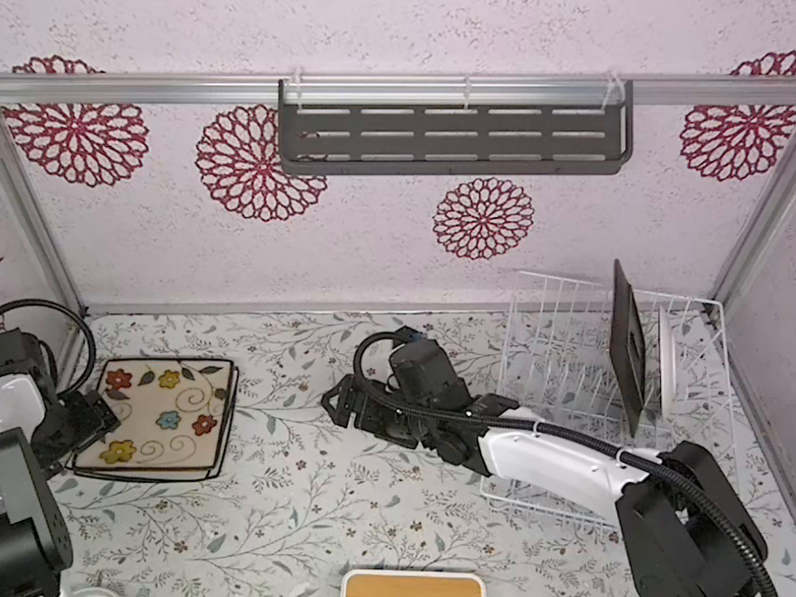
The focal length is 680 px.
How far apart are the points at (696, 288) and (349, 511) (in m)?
0.779
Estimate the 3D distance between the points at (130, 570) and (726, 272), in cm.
110.1
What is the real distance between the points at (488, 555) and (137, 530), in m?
0.495
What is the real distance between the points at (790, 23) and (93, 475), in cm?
113.8
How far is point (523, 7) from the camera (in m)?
0.878
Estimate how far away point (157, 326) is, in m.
1.211
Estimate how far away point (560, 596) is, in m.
0.904
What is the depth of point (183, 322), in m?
1.210
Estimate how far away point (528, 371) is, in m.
1.149
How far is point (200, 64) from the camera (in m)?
0.929
